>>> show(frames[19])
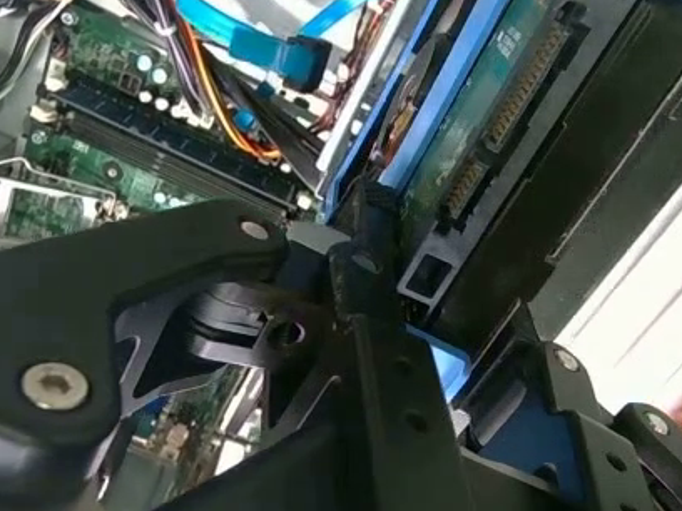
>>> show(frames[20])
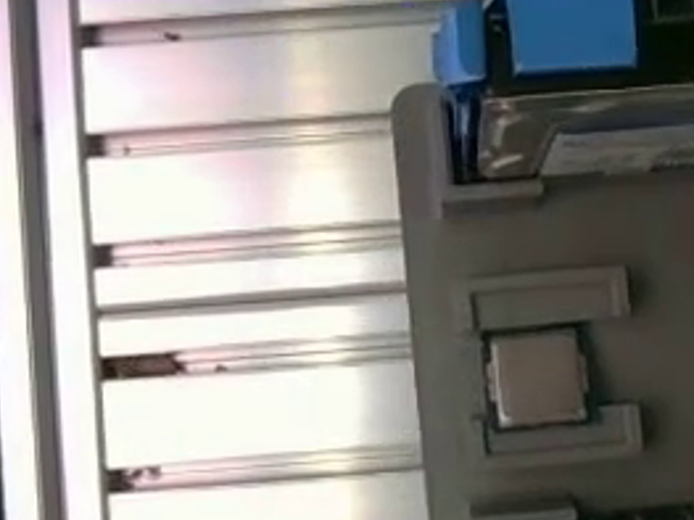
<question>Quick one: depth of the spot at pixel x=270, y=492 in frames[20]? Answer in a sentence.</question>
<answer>The spot at pixel x=270, y=492 in frames[20] lies at roughly 376 millimeters from the camera.</answer>
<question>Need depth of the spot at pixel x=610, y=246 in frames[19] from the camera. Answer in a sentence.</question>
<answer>The spot at pixel x=610, y=246 in frames[19] appears at a camera distance of 217 millimeters.</answer>
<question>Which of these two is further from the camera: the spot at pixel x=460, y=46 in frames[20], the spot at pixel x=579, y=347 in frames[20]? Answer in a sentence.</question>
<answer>Of the spot at pixel x=460, y=46 in frames[20] and the spot at pixel x=579, y=347 in frames[20], the one with the larger depth is the spot at pixel x=579, y=347 in frames[20].</answer>
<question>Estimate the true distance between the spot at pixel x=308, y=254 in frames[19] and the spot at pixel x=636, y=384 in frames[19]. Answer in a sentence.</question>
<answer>Taking depth into account, the spot at pixel x=308, y=254 in frames[19] and the spot at pixel x=636, y=384 in frames[19] are 415 millimeters apart.</answer>
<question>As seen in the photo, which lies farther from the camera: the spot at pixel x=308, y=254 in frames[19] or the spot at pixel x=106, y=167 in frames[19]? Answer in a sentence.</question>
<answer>Between the spot at pixel x=308, y=254 in frames[19] and the spot at pixel x=106, y=167 in frames[19], the object deeper in the scene is the spot at pixel x=106, y=167 in frames[19].</answer>
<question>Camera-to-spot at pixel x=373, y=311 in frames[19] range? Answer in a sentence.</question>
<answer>Looking through the camera, the spot at pixel x=373, y=311 in frames[19] is about 105 millimeters away.</answer>
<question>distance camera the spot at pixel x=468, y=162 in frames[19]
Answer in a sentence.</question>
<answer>The spot at pixel x=468, y=162 in frames[19] appears at a camera distance of 117 millimeters.</answer>
